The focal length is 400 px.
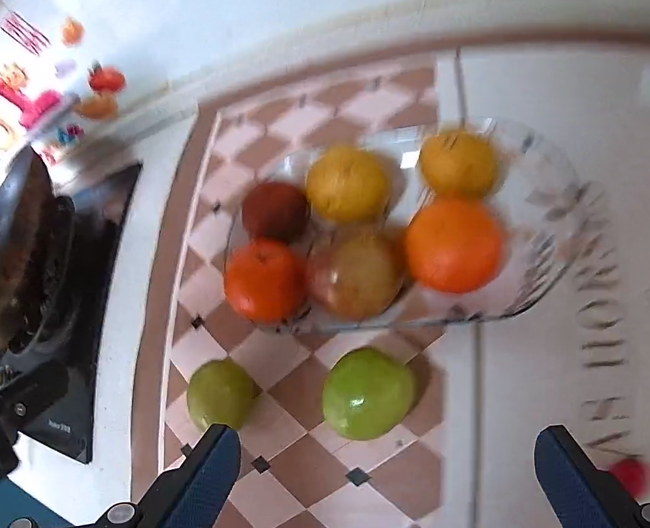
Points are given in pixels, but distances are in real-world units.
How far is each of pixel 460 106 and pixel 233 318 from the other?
0.274 m

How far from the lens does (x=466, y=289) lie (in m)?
0.235

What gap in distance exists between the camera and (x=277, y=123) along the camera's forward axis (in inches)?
16.45

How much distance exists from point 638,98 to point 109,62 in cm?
59.2

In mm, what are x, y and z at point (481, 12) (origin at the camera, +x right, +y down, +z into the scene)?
(145, -264, 333)

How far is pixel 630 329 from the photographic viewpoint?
0.209 metres

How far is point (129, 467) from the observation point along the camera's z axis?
35.2 cm

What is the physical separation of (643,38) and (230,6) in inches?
17.12

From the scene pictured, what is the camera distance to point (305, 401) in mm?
292

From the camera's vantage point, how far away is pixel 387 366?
233 millimetres

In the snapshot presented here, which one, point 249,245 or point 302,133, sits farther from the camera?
point 302,133

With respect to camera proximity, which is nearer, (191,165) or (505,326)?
(505,326)

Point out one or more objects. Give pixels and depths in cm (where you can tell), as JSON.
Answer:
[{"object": "mottled red-green apple", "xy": [357, 275], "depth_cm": 24.2}, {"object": "oval glass plate", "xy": [552, 240]}, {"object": "checkered mat", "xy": [323, 502], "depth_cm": 25.8}]

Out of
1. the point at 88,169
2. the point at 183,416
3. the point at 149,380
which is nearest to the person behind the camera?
the point at 183,416

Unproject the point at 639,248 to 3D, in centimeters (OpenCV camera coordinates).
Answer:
(22.0, -1.9, 22.3)

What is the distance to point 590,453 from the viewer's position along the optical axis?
19.4cm

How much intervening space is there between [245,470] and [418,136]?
0.302m

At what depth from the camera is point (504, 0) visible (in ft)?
1.026
